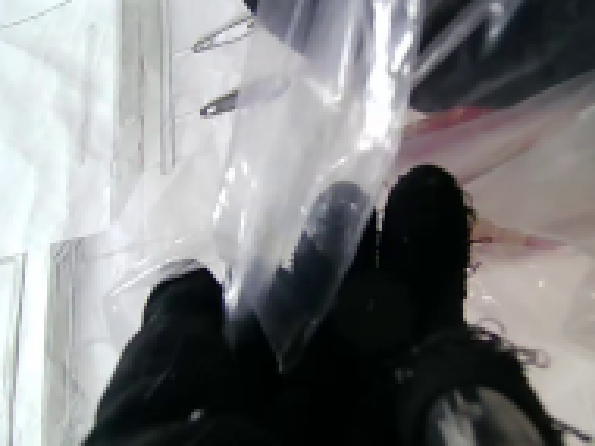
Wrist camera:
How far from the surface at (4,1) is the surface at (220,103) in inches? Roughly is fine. 22 in
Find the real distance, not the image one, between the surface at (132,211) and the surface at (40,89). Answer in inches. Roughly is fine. 12 in
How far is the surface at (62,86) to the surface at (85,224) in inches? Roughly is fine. 10 in
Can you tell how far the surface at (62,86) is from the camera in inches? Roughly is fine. 28 in
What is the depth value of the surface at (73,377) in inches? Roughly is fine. 21 in
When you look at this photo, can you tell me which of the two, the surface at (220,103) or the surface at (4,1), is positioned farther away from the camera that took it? the surface at (4,1)
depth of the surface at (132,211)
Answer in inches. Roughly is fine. 23 in
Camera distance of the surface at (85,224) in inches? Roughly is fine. 24 in
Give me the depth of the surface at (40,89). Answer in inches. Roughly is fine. 28 in
